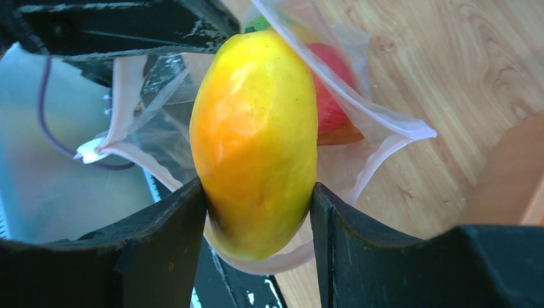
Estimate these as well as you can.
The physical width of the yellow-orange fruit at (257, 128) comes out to 6 cm.
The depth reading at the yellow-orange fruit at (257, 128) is 10 cm.
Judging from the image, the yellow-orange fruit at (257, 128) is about 10 cm long.
